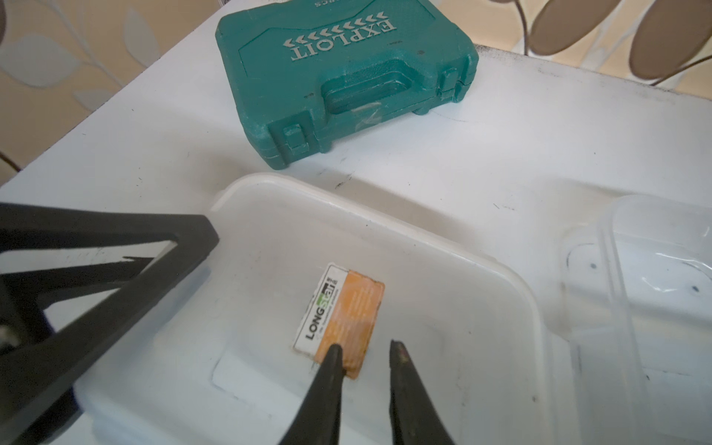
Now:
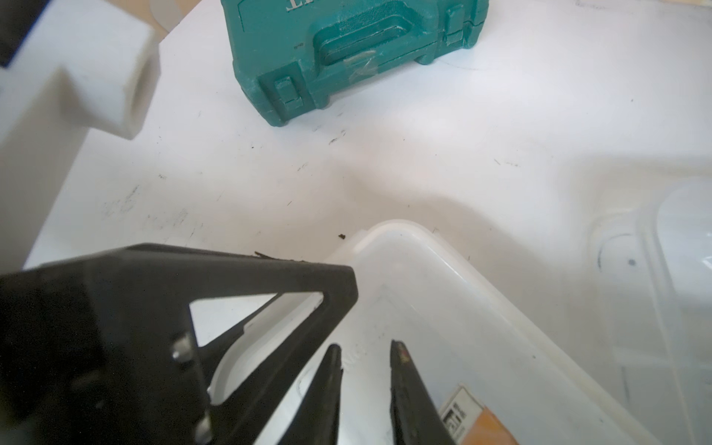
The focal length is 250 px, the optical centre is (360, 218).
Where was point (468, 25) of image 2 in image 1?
[458, 84]
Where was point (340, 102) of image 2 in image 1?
[342, 147]
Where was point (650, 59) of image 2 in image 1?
[601, 120]
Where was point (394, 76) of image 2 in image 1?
[392, 124]
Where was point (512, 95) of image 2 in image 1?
[499, 146]
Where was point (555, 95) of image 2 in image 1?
[534, 147]
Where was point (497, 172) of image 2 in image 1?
[496, 216]
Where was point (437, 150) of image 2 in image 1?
[441, 195]
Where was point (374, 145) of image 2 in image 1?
[381, 189]
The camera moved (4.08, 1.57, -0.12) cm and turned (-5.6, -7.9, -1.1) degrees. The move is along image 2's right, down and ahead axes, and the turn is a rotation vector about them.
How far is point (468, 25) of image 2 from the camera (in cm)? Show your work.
Same point in image 1: (458, 84)
Lens distortion: small, but non-square pixels can throw off triangulation
Depth ≈ 24.3 cm
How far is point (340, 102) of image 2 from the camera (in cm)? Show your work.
Same point in image 1: (342, 147)
Lens distortion: small, but non-square pixels can throw off triangulation
Depth ≈ 26.1 cm
